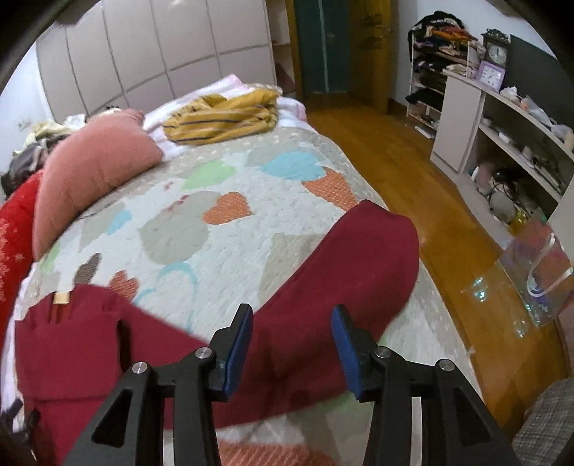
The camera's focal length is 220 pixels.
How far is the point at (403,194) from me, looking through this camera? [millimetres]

about 1043 mm

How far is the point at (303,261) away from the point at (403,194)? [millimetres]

about 1082 mm

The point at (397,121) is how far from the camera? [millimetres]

about 1656 mm

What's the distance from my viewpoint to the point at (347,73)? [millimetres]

about 2115 mm

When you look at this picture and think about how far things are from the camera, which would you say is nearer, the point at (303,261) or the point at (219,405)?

the point at (219,405)

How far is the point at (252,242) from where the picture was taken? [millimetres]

about 226 mm

